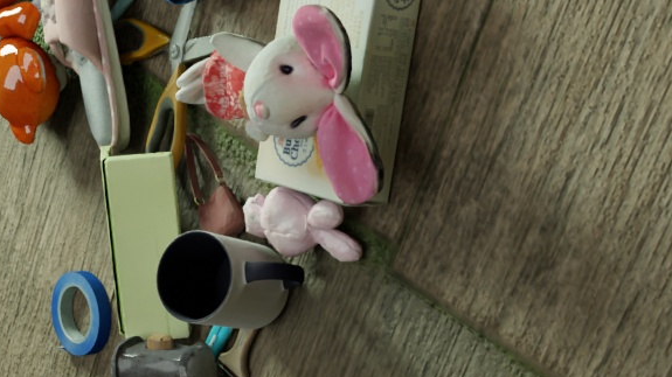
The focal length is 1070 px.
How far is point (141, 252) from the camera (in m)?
1.03
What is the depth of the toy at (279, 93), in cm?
83.8
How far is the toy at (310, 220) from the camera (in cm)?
91.8
